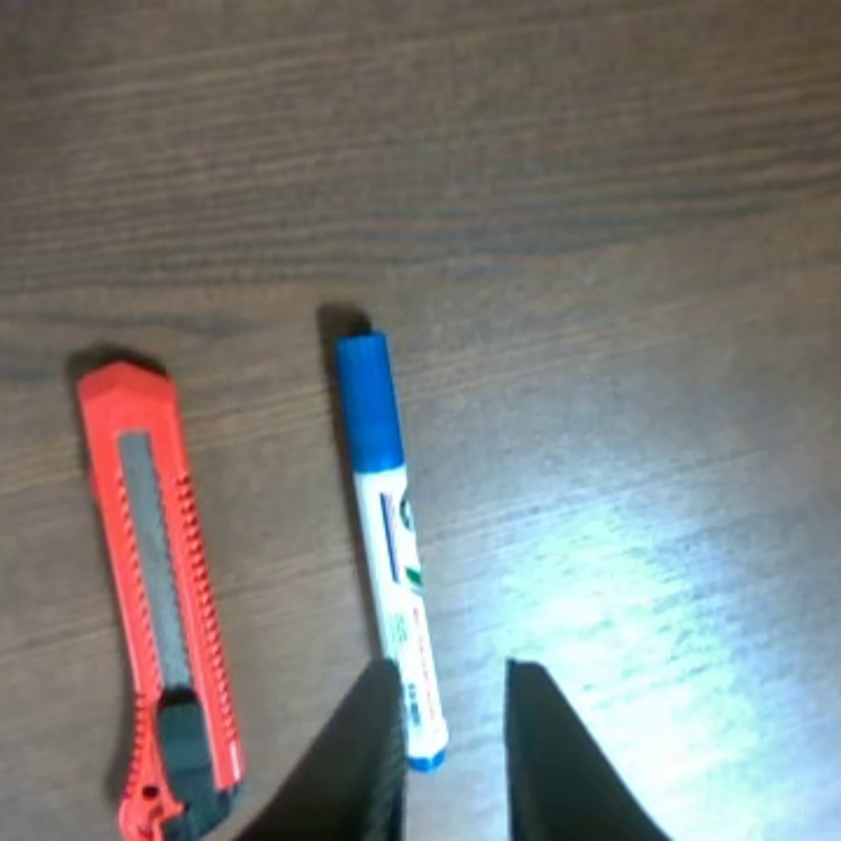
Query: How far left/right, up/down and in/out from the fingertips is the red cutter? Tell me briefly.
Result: You'd move 0.079 metres left, 0.106 metres down and 0.088 metres forward.
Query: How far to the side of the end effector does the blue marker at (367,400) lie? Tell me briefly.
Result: 0.026 metres left, roughly.
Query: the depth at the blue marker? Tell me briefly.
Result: Somewhere near 0.211 metres.
